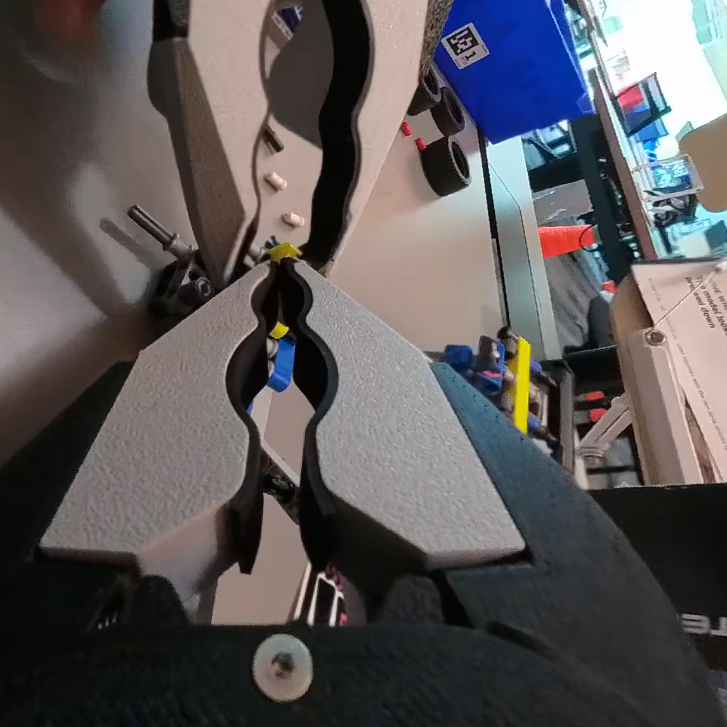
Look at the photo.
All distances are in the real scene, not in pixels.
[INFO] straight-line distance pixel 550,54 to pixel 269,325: 19 inches
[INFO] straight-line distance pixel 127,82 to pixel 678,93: 247 inches
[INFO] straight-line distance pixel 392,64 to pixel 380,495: 5 inches
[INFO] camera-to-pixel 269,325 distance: 5 inches
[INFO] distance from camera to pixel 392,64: 5 inches
